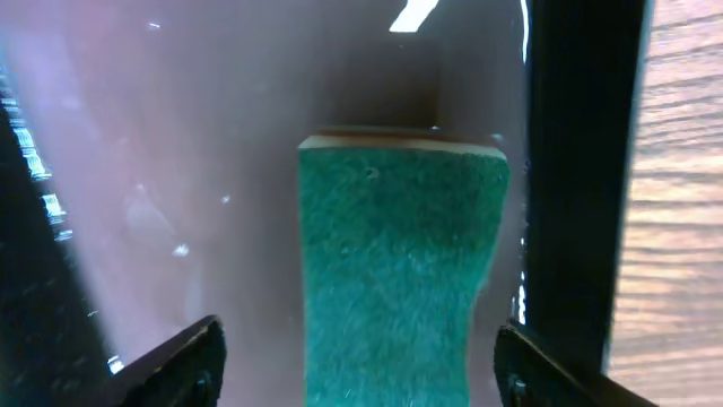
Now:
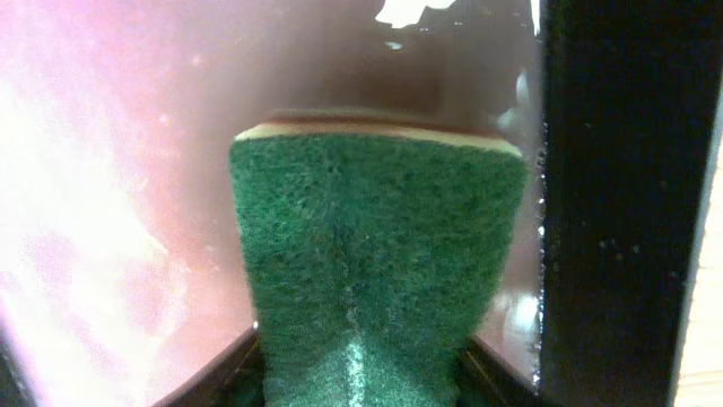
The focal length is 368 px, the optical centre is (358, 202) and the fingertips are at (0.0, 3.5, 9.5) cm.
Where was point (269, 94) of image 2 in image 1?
[301, 95]
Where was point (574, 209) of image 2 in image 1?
[547, 198]
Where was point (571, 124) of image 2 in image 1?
[547, 118]
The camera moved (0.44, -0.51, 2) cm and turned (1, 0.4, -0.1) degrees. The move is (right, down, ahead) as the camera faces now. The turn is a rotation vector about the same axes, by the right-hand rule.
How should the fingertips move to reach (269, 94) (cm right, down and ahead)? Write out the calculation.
Same point in image 1: (301, 95)
Lens distortion: small
With the camera's turn undone = (301, 95) rotated by (-1, -0.4, 0.1) degrees = (299, 102)
Shift in x = 299 - 269 = 30 px
Pixels from centre = 299 - 358 = -59 px
Depth = (focal length × move right - pixels from centre × move ahead) / shift = (368 × 0.44 - (-59) × 2) / 30 = (161.92 - (-118)) / 30 = 279.92 / 30 = 9.3 cm
Right of the camera = (x - centre x) × depth / focal length = (269 - 358) × 9.3 / 368 = -2.2 cm
Down from the camera = (y - centre y) × depth / focal length = (94 - 202) × 9.3 / 368 = -2.7 cm
From the fingertips = (right, down, depth) - fingertips = (-2.2, -2.7, 9.3) - (0.0, 3.5, 9.5) = (-2.2, -6.2, -0.2) cm
Between the fingers? no
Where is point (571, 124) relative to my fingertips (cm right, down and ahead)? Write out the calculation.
Same point in image 1: (547, 118)
Lens distortion: small
With the camera's turn undone = (547, 118) rotated by (-1, -0.4, 0.1) degrees = (543, 125)
Shift in x = 543 - 571 = -28 px
Pixels from centre = 543 - 358 = 185 px
Depth = (focal length × move right - pixels from centre × move ahead) / shift = (368 × 0.44 - 185 × 2) / (-28) = (161.92 - 370) / (-28) = -208.08 / (-28) = 7.4 cm
Right of the camera = (x - centre x) × depth / focal length = (571 - 358) × 7.4 / 368 = 4.3 cm
Down from the camera = (y - centre y) × depth / focal length = (124 - 202) × 7.4 / 368 = -1.6 cm
From the fingertips = (right, down, depth) - fingertips = (4.3, -1.6, 7.4) - (0.0, 3.5, 9.5) = (4.3, -5.1, -2.1) cm
Between the fingers? no
